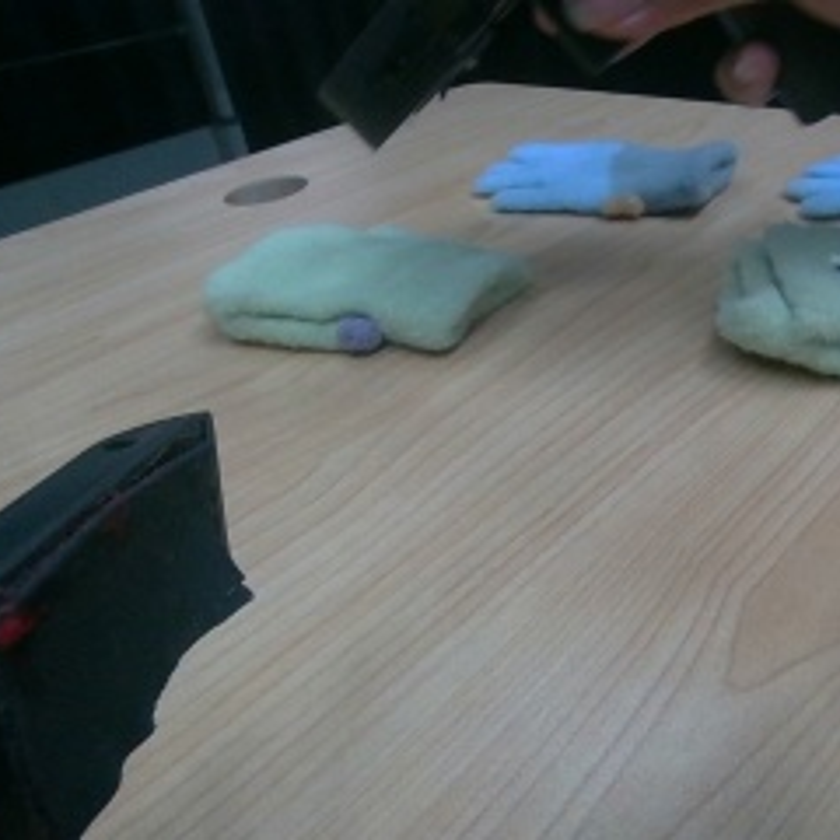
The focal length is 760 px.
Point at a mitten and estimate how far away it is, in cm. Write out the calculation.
Pixel: (610, 180)
Endpoints: (481, 178), (729, 178)
Apparent span = 729 - 481 = 248 px
True span ≈ 12.8 cm
Distance = focal length × true span / apparent span = 760 × 12.8 / 248 = 39.2 cm
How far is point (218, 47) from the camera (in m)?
1.595
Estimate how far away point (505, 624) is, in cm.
16.5
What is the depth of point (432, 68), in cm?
21.2
